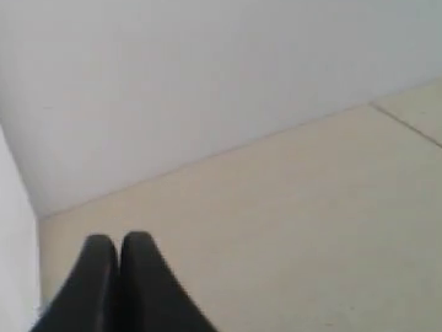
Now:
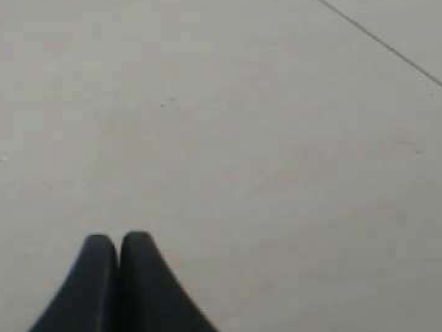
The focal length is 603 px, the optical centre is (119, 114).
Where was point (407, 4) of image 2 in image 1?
out of view
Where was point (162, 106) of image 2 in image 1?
[332, 325]
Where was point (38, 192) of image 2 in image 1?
out of view
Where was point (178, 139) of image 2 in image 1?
out of view
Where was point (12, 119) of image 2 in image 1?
out of view
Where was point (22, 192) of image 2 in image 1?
out of view
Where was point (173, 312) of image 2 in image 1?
on the gripper
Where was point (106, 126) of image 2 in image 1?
out of view
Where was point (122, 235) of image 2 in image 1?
on the gripper
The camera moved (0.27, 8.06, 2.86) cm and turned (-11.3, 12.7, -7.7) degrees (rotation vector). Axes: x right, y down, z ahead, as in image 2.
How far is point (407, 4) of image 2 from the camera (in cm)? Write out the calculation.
In image 1: out of view, so can't triangulate
Depth ~ 56.4 cm
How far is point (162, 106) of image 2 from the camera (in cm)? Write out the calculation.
In image 1: (332, 325)
Lens distortion: small
Without the rotation = (332, 325) rotated by (11.3, -12.7, 7.7) degrees = (165, 207)
Shift in y = 207 - 106 = 101 px
Pixels from centre = 207 - 114 = 93 px
Depth = (focal length * move down - pixels from centre * move ahead) / shift = (603 * 8.06 - 93 * 2.86) / 101 = (4860.18 - 265.98) / 101 = 4594.2 / 101 = 45.5 cm
